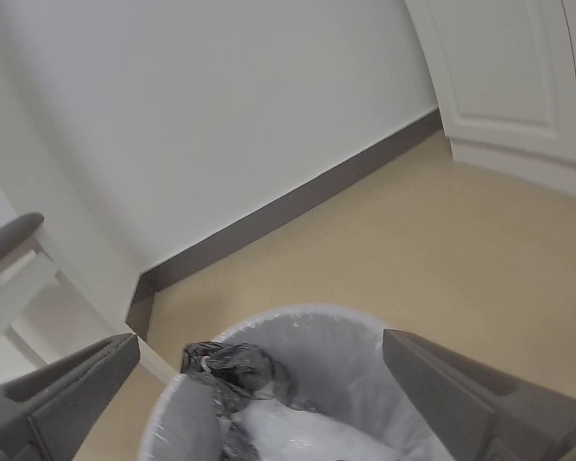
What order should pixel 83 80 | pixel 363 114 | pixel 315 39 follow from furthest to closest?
pixel 363 114, pixel 315 39, pixel 83 80

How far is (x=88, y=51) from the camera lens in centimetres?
49.9

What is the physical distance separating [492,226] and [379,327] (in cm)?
49.9

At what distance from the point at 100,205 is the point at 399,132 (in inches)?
41.07

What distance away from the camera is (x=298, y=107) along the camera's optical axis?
75.8 cm

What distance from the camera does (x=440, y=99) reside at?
663mm

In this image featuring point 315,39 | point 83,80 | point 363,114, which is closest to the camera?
point 83,80

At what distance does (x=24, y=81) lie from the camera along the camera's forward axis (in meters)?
0.455

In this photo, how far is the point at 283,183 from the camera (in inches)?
33.09

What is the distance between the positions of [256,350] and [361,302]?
1.100 ft

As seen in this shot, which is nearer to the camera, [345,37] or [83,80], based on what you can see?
[83,80]

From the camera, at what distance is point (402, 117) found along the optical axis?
2.922 feet

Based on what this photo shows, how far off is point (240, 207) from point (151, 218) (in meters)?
0.282

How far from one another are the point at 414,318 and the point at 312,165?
56.5 cm

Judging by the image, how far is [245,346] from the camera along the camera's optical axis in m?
0.236

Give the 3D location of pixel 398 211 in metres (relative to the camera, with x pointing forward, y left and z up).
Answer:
(0.703, -0.303, 0.048)

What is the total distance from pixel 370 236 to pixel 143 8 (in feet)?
2.839

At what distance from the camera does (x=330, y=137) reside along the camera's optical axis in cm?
83.1

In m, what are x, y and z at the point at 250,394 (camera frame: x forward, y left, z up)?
(0.220, 0.031, -0.149)

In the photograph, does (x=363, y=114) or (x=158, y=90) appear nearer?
(x=158, y=90)

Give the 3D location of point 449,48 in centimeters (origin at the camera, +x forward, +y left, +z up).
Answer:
(52.8, -42.2, 44.1)

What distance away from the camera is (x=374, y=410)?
0.189 metres
